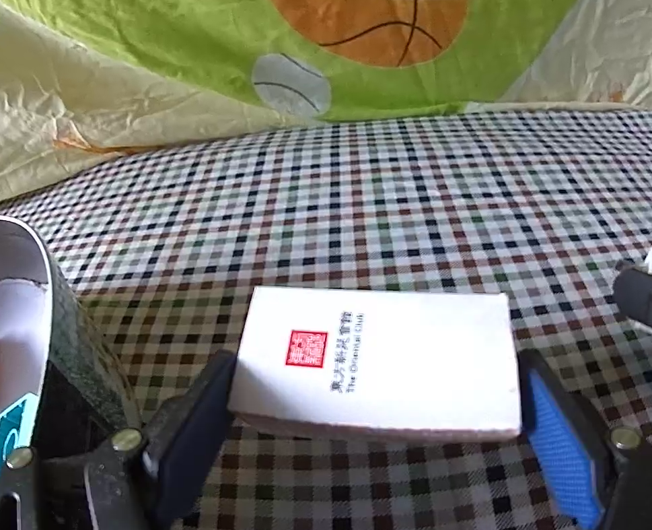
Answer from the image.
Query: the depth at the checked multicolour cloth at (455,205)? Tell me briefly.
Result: Along the camera's viewing axis, the checked multicolour cloth at (455,205) is 9.4 inches out.
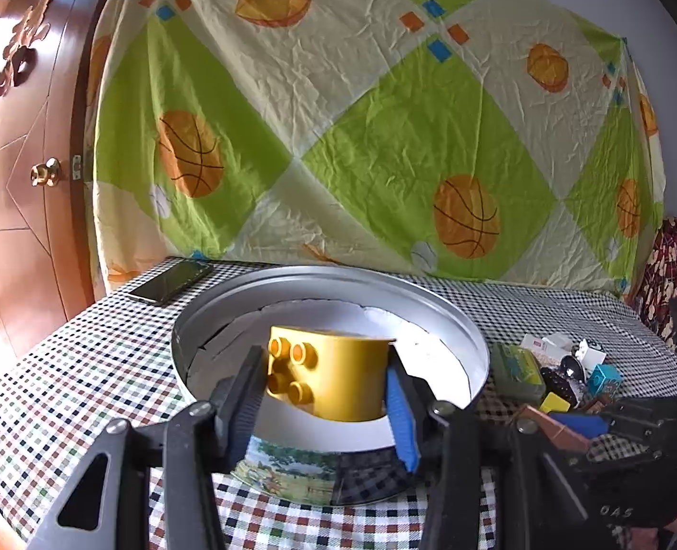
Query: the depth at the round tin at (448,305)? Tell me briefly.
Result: Along the camera's viewing axis, the round tin at (448,305) is 11.5 inches out.
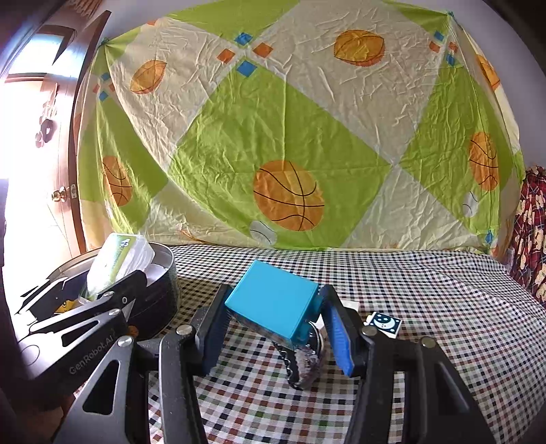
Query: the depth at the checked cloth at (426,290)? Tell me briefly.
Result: Along the camera's viewing axis, the checked cloth at (426,290) is 11.4 inches out.
